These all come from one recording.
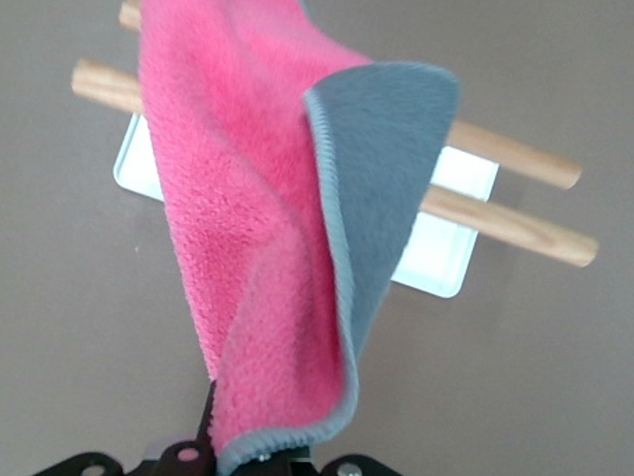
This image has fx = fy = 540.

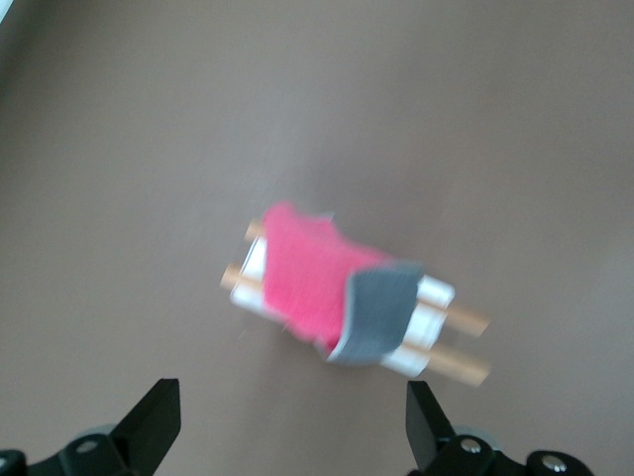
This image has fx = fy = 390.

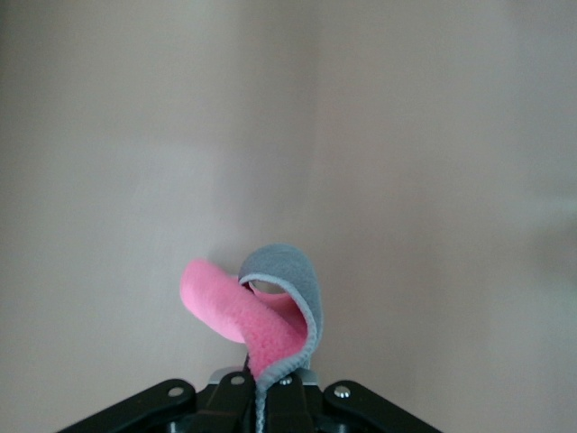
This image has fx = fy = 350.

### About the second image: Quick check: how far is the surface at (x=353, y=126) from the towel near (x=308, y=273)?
22.0 centimetres

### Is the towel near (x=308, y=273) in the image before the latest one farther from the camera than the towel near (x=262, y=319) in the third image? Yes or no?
yes

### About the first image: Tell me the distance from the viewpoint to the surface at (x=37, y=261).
32.4 centimetres

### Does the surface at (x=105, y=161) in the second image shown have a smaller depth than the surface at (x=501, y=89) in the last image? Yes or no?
yes

